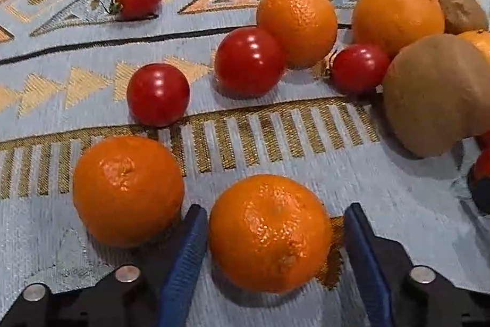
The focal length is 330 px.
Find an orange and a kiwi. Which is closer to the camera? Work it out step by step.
Orange: pixel (268, 226), depth ≈ 9.6 cm
Kiwi: pixel (442, 96), depth ≈ 13.1 cm
Depths: 9.6 < 13.1
Answer: orange
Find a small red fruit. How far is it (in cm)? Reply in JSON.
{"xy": [360, 67], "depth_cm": 16.1}
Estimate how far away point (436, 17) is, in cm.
16.5
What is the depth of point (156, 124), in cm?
13.6
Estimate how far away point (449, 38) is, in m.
0.139
